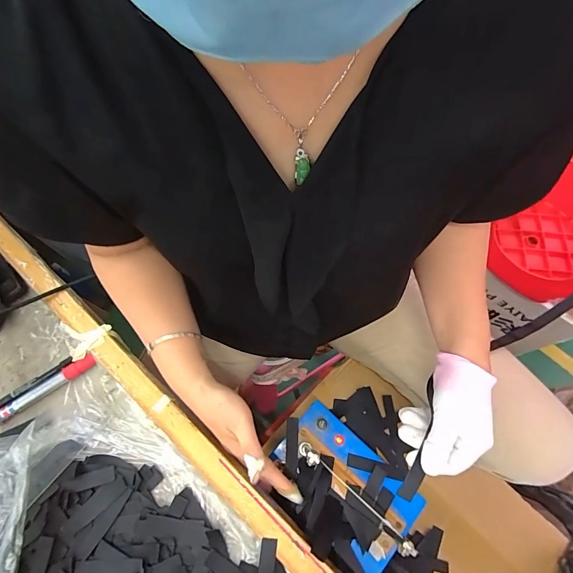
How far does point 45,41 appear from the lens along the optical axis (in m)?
0.162

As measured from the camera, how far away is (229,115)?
0.191m

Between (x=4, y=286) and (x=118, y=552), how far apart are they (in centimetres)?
35.1

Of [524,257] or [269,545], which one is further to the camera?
[524,257]

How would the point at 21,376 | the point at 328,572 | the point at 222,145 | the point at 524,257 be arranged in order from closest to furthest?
the point at 222,145, the point at 328,572, the point at 21,376, the point at 524,257

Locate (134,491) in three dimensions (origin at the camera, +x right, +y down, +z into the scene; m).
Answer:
(-0.164, 0.221, 0.359)

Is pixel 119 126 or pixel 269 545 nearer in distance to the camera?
pixel 119 126

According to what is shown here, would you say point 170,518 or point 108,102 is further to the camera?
point 170,518

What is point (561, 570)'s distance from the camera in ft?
1.622

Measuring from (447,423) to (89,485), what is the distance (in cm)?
38.3

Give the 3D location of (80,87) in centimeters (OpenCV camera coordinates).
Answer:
(-10.9, -10.6, 17.7)

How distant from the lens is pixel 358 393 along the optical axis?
58.4 cm

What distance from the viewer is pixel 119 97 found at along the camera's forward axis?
180mm

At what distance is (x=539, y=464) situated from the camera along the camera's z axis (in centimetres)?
45.1

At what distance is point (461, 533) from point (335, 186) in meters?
0.564

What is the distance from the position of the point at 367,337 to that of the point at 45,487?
1.474 ft

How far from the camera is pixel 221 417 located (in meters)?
0.352

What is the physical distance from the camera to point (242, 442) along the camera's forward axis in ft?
1.108

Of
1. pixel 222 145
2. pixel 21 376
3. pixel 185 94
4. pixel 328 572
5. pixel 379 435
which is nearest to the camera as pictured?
pixel 185 94

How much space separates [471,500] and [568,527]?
0.151 m

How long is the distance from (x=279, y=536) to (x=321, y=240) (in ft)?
0.950

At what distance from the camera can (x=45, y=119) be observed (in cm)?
18.5

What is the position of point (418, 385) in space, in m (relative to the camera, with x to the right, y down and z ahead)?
(0.186, 0.141, 0.494)
